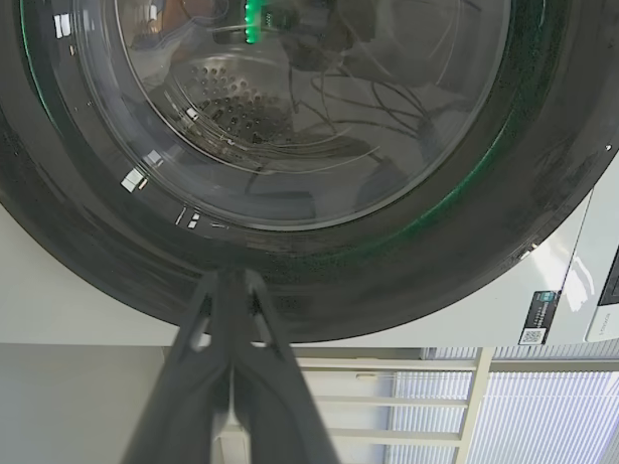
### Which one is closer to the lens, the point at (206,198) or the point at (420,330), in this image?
The point at (206,198)

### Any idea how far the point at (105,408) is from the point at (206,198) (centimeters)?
84.5 centimetres

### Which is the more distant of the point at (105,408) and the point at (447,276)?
The point at (105,408)

